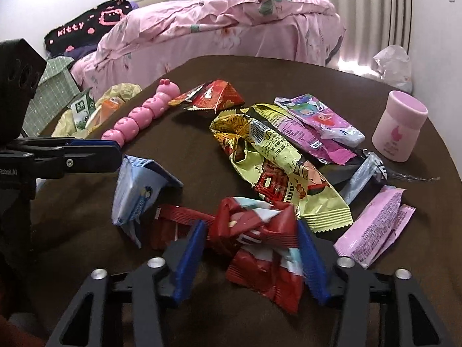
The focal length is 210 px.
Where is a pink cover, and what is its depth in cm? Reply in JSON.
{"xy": [157, 37], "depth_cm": 56.2}
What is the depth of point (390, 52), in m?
1.192
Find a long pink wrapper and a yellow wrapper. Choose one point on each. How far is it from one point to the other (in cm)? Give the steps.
Long pink wrapper: pixel (379, 225), depth ≈ 11.5 cm
Yellow wrapper: pixel (262, 156), depth ≈ 17.4 cm
Offset across the image ≈ 9.2 cm
Depth offset = 17.4 - 11.5 = 5.9 cm
Distance = √(offset across the image² + depth offset²) = √(9.2² + 5.9²) = 10.9 cm
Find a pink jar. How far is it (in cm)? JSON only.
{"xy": [405, 114], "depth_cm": 15.2}
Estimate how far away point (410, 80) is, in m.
1.168
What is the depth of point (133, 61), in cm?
70.1
